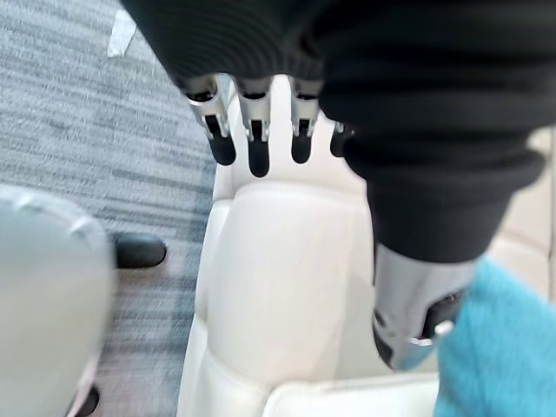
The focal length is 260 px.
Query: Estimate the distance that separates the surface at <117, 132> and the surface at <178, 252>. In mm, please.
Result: roughly 286 mm
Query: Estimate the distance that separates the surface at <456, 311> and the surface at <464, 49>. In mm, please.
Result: roughly 65 mm
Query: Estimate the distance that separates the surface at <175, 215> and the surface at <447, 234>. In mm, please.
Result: roughly 599 mm
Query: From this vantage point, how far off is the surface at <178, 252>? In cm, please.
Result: roughly 58.3 cm
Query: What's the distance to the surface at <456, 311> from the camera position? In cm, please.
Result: roughly 7.4 cm
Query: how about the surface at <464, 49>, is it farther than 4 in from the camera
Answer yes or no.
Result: no
